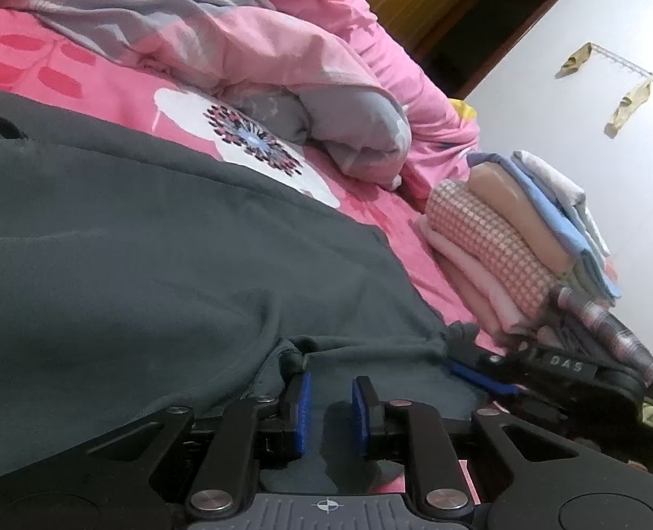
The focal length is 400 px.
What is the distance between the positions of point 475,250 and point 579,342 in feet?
0.670

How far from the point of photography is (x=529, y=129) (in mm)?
1624

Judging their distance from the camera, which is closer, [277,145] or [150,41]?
[150,41]

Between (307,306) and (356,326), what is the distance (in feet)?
0.109

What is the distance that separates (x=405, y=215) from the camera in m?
0.694

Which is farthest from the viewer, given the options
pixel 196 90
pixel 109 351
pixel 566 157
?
pixel 566 157

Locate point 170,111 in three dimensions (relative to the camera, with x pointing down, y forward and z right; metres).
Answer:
(-0.146, 0.334, -0.146)

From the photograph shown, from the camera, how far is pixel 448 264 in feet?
1.975

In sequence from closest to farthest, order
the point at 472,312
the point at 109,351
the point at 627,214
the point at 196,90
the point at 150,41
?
1. the point at 109,351
2. the point at 150,41
3. the point at 196,90
4. the point at 472,312
5. the point at 627,214

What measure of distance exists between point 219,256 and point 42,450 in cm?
11.9

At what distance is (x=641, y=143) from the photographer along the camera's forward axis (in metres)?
1.191

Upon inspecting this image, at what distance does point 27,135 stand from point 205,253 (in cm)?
9.7

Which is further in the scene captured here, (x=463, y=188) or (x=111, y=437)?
(x=463, y=188)

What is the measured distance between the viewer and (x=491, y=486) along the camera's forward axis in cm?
7.0

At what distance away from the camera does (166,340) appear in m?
0.122

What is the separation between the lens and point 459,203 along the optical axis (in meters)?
0.592

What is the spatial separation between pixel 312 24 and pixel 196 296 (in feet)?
1.593

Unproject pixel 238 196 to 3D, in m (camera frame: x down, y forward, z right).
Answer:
(-0.041, 0.226, -0.051)

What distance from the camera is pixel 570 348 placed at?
412mm

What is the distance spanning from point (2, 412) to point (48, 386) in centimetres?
1.6

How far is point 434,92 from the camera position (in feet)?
2.359

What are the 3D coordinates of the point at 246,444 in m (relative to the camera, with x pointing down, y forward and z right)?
(0.037, 0.076, -0.017)

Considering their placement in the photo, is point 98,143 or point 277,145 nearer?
point 98,143
